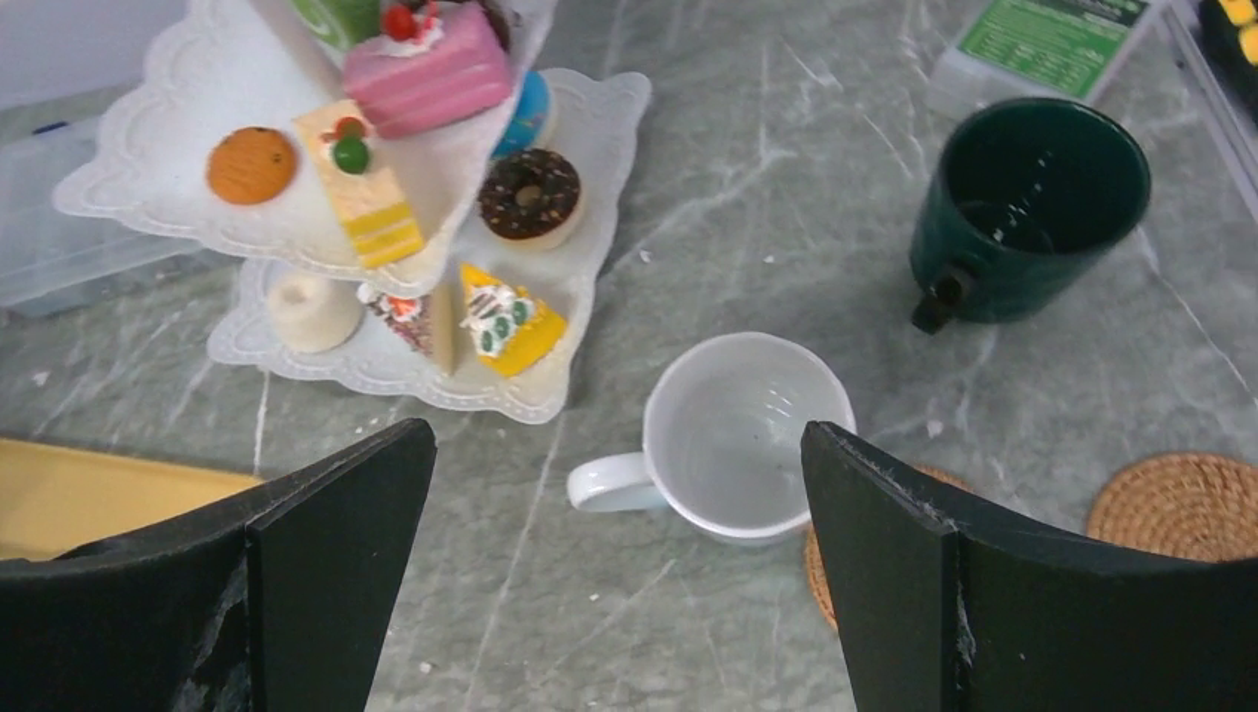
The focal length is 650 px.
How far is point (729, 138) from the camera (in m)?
0.428
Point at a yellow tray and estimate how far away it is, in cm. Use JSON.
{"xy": [80, 496], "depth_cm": 41.1}
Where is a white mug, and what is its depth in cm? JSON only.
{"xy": [745, 389], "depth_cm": 31.6}
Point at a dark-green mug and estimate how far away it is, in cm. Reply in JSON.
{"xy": [1037, 196], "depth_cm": 34.0}
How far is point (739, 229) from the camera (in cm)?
40.3
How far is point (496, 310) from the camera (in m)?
0.356
